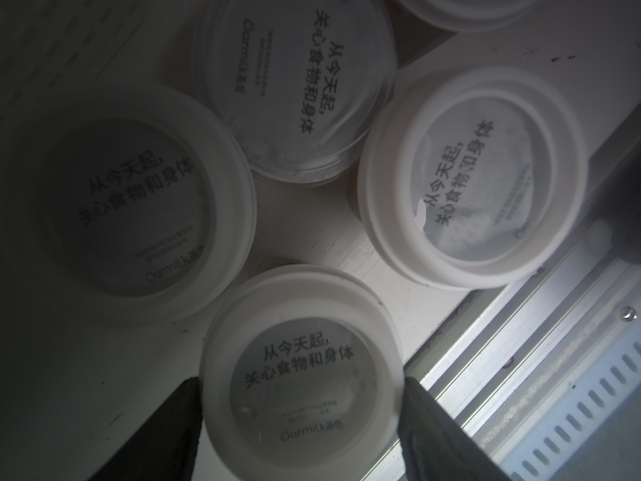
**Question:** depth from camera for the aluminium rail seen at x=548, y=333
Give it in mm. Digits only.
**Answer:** 196

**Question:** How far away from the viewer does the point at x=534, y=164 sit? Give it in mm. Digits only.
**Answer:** 96

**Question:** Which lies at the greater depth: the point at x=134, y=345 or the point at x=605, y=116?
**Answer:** point at x=605, y=116

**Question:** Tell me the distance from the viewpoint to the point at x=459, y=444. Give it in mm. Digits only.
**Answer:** 67

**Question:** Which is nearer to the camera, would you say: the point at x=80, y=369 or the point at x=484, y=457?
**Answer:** point at x=484, y=457

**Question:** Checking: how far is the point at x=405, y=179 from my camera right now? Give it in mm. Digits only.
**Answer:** 84

